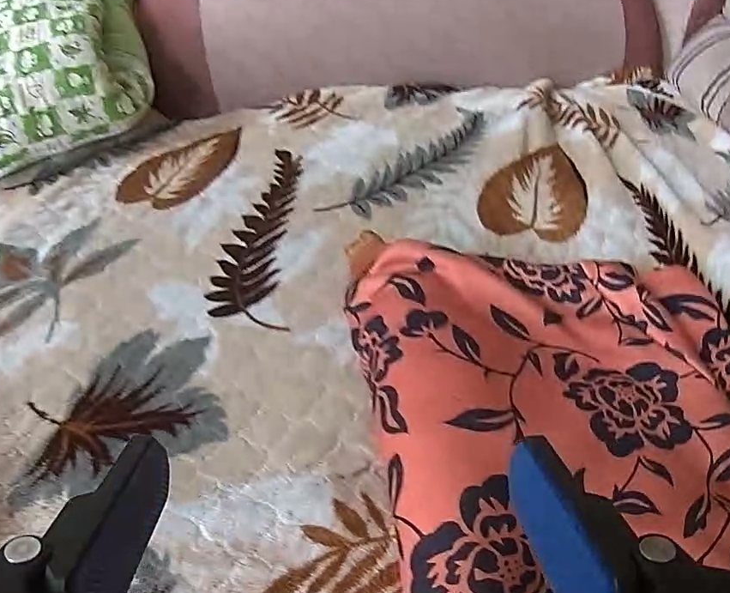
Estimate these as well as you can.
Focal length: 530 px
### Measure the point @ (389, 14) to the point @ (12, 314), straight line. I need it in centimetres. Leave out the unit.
56.4

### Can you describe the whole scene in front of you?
Your gripper's two fingers, one black and one with a blue inner face, reach in over a soft cream cover printed with brown and grey leaves. A coral fabric item with dark flowers lies on the right. Behind are a padded pinkish surface, a green and white checked pillow on the left and part of a pale striped item on the right.

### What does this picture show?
It shows a coral-coloured fabric item with dark flowers lying on a leaf-patterned cover, with your two gripper fingers in front of it.

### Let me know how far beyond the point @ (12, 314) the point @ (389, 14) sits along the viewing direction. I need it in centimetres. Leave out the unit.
24.8

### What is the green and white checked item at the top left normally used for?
Resting or cushioning the head

